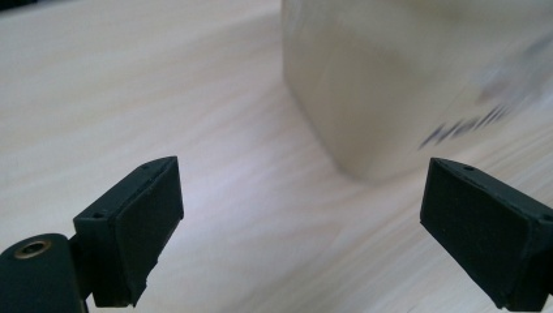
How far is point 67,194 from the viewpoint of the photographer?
0.624ft

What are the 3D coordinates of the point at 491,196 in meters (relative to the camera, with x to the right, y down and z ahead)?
(0.054, 0.010, 0.071)

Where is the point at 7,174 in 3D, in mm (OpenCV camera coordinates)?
(-190, 12, 198)

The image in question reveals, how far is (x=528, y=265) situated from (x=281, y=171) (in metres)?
0.147

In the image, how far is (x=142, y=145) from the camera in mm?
210

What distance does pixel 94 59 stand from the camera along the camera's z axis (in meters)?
0.259

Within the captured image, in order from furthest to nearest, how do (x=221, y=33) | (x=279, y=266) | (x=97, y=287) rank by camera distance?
(x=221, y=33)
(x=279, y=266)
(x=97, y=287)

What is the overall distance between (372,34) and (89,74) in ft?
0.807

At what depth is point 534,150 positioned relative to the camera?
206 millimetres

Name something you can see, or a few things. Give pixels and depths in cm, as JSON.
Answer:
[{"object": "tub", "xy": [404, 78], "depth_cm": 11.5}]

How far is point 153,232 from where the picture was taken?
0.078 m

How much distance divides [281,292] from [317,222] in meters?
0.047

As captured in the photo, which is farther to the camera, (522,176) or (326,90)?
(522,176)

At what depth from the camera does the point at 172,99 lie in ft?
0.765

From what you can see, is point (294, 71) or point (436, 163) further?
point (294, 71)

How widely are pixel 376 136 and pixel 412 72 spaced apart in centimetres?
4.9

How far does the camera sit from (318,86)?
17.9cm

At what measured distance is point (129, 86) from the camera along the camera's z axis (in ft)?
0.791
